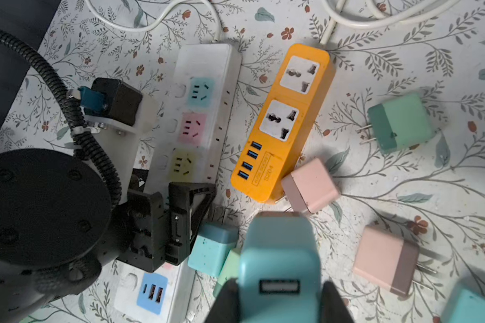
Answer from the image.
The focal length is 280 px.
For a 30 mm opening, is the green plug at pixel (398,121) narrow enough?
no
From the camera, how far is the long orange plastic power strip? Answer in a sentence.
From the lens, the long orange plastic power strip is about 281 mm away.
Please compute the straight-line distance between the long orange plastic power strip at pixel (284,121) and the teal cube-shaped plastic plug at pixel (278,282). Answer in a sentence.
Going straight from the long orange plastic power strip to the teal cube-shaped plastic plug at pixel (278,282) covers 206 mm.
